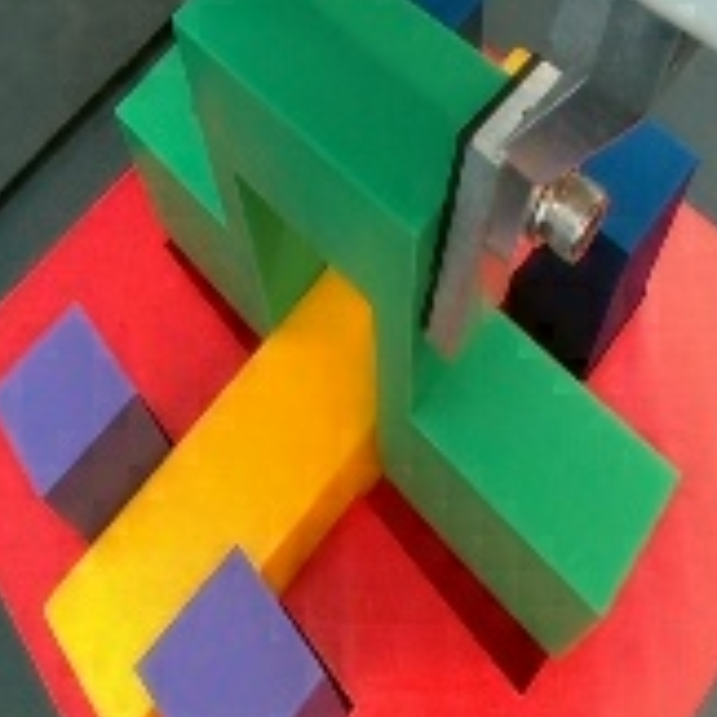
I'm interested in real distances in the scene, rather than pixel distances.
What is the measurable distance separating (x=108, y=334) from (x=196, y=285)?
34 mm

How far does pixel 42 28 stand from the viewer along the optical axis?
1.078 ft

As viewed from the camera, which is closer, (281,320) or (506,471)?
(506,471)

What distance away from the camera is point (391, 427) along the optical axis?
18.3cm

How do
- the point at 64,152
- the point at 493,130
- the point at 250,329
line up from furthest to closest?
the point at 64,152
the point at 250,329
the point at 493,130

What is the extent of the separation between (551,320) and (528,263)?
0.017 meters

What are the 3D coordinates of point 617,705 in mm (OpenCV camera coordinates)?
(68, 69, 192)

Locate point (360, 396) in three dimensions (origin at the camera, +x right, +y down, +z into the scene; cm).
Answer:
(0.0, 0.8, 19.7)

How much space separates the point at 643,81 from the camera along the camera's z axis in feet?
0.308

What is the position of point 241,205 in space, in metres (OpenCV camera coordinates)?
(-0.030, -0.029, 0.173)

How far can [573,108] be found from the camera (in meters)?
0.101

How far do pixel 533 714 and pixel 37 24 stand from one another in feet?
1.035

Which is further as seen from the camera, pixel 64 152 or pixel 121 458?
pixel 64 152

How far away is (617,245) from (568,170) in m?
0.079

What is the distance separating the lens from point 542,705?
7.58 inches

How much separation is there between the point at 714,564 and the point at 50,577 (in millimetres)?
195

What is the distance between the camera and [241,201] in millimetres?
171

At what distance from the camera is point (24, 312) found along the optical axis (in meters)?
0.246

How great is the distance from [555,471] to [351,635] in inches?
2.84

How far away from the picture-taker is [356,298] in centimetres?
20.8

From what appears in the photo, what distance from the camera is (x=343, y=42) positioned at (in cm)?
13.5

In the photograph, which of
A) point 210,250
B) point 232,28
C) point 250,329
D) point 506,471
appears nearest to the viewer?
point 232,28

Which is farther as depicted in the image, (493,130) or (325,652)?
(325,652)
